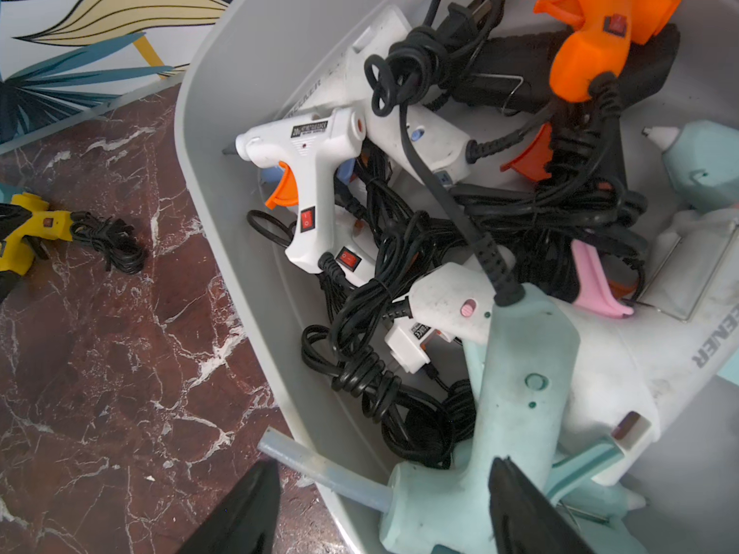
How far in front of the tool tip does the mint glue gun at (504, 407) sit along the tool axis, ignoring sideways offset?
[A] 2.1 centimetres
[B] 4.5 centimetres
B
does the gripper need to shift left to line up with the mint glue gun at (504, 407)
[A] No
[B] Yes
A
